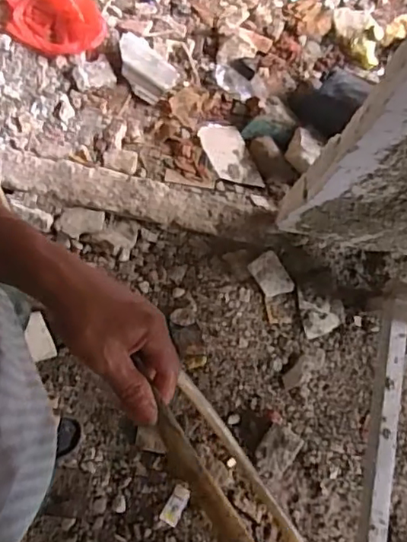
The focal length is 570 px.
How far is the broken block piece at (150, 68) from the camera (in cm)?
157.7
